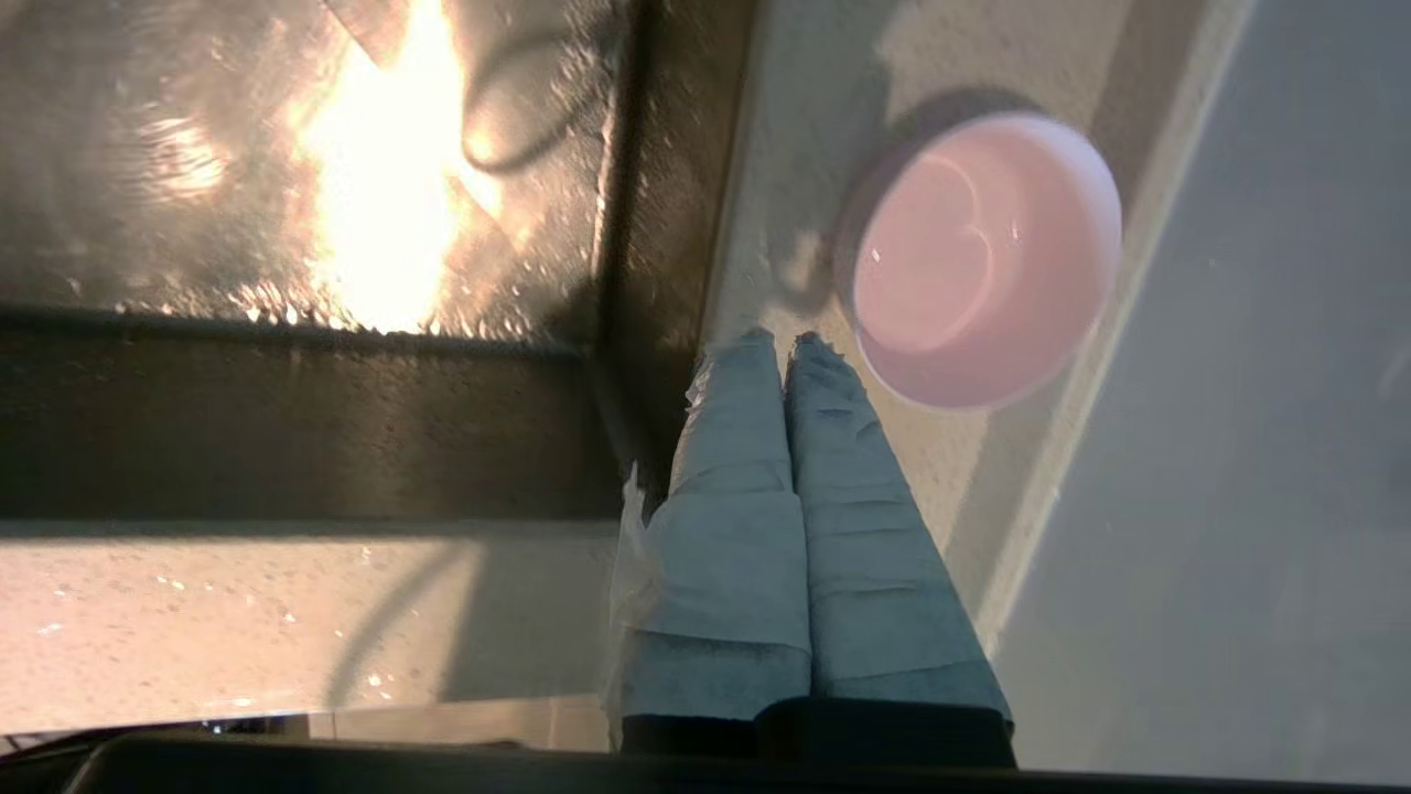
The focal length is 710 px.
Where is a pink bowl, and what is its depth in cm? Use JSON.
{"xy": [975, 256], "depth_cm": 33.0}
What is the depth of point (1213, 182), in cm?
29.4
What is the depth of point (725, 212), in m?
0.300
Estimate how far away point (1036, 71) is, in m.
0.300
